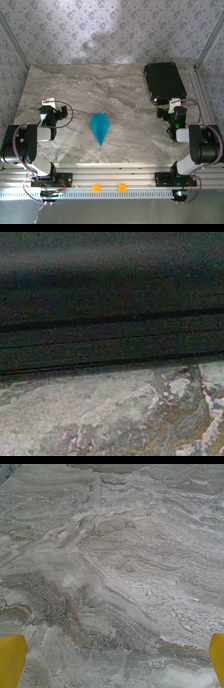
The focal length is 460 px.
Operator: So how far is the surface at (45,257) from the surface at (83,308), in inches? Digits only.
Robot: 0.8
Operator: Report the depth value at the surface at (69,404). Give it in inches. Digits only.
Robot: 6.6
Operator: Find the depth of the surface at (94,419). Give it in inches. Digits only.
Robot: 6.5
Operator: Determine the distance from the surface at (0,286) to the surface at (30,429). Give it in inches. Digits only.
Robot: 2.4
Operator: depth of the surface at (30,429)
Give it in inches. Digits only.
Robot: 6.3
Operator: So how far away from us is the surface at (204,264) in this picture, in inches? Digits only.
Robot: 5.2
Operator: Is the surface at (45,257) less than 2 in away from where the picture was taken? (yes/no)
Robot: no
